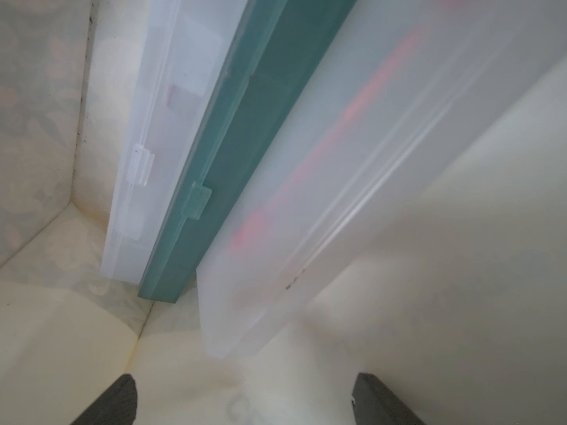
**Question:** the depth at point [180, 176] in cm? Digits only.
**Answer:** 11.2

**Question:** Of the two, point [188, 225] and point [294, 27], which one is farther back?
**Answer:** point [188, 225]

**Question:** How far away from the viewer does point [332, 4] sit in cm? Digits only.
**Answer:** 7.7

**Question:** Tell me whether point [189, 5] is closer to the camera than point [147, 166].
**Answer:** Yes

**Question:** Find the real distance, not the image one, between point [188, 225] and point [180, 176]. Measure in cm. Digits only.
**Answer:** 2.1

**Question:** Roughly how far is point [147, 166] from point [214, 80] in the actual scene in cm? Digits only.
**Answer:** 4.5

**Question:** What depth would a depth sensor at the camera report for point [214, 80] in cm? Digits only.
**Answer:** 9.1

